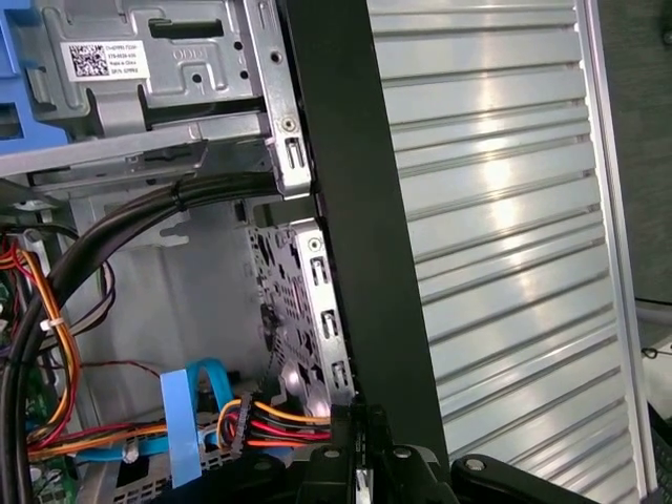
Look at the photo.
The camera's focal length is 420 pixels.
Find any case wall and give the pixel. x=357, y=210
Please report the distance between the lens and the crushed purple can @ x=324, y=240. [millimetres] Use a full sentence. I don't see the crushed purple can anywhere in the frame.
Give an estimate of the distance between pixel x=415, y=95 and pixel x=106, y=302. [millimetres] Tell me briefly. Straight-line distance, pixel x=415, y=95 to pixel x=106, y=302: 303 millimetres.
